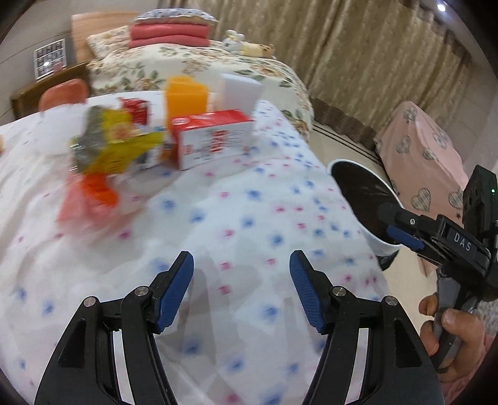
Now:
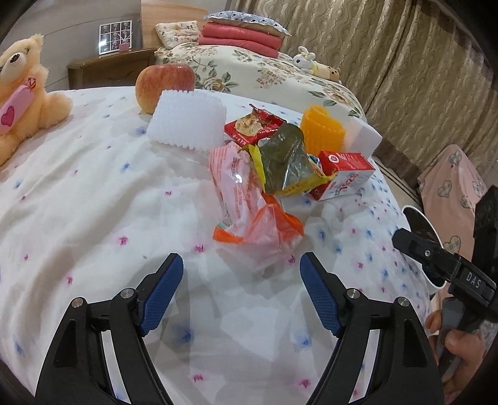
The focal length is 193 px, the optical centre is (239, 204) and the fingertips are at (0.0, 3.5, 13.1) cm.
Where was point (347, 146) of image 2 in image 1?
[216, 105]
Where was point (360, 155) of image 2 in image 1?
[235, 111]
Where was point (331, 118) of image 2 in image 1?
[194, 84]
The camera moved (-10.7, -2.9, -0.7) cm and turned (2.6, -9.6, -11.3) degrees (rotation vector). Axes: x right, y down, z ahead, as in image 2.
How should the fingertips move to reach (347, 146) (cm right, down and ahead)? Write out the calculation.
In image 1: (216, 105)
Lens distortion: too large to triangulate
Depth by eye ~ 20.6 cm
Right of the camera ~ 13.5 cm
Down from the camera ~ -7.3 cm
Offset = (right, down, depth) - fingertips = (13.5, -7.3, 20.6) - (0.0, 3.5, 13.1) = (13.5, -10.8, 7.5) cm
Between the fingers? no
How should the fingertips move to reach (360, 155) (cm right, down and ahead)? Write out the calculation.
In image 1: (235, 111)
Lens distortion: too large to triangulate
Depth by eye ~ 20.6 cm
Right of the camera ~ 15.5 cm
Down from the camera ~ -6.3 cm
Offset = (right, down, depth) - fingertips = (15.5, -6.3, 20.6) - (0.0, 3.5, 13.1) = (15.5, -9.8, 7.5) cm
Between the fingers? no
